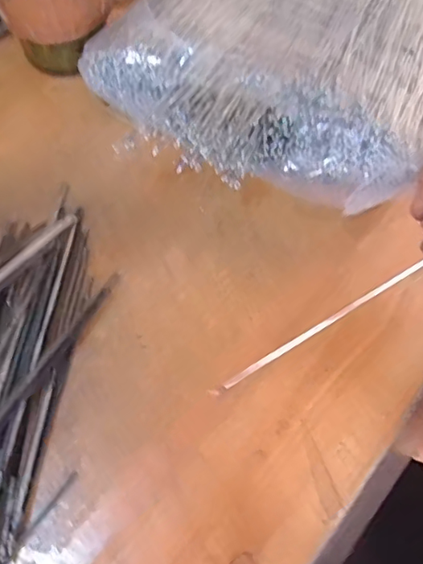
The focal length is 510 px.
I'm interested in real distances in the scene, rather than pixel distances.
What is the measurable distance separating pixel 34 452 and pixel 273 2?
12.53 inches

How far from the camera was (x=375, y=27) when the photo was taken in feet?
1.092

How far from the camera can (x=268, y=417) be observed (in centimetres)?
29.5

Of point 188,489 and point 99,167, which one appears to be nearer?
point 188,489

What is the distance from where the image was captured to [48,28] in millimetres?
348

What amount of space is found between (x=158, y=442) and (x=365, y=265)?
6.71 inches

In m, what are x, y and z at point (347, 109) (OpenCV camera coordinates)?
(0.075, -0.096, 0.299)

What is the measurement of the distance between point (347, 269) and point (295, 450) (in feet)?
0.393

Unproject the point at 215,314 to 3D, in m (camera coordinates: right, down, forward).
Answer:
(0.002, 0.021, 0.325)

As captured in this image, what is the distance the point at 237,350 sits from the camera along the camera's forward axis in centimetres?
31.2

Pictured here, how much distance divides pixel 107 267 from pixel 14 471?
0.136m

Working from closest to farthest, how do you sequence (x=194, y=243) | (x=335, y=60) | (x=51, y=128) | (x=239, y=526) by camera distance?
1. (x=239, y=526)
2. (x=335, y=60)
3. (x=194, y=243)
4. (x=51, y=128)

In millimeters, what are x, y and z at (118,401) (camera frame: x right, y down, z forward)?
(-56, 72, 297)

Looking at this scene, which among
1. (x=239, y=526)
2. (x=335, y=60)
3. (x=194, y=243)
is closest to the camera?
(x=239, y=526)

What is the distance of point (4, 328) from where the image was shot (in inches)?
11.80

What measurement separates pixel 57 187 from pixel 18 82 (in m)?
0.102

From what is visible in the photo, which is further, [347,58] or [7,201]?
[7,201]

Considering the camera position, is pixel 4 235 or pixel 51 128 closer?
pixel 4 235

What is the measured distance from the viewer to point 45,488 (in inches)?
10.72

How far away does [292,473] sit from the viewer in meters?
0.285

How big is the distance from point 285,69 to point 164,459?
24.0 cm

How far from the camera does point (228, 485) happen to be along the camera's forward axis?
11.10 inches

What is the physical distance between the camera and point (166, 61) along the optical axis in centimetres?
31.9
